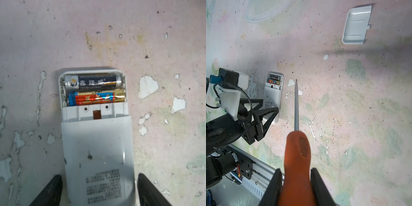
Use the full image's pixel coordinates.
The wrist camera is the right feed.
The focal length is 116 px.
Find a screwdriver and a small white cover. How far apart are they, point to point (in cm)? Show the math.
Screwdriver: at (297, 151), depth: about 8.4 cm
Small white cover: at (356, 25), depth: about 21.1 cm
Gap across the image: about 20.3 cm
Depth gap = 21.1 - 8.4 = 12.7 cm
Straight-line distance = sqrt(gap across the image^2 + depth gap^2) = sqrt(20.3^2 + 12.7^2) = 23.9 cm
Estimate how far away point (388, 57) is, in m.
0.20
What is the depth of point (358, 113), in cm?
22.8
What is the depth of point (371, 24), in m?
0.20
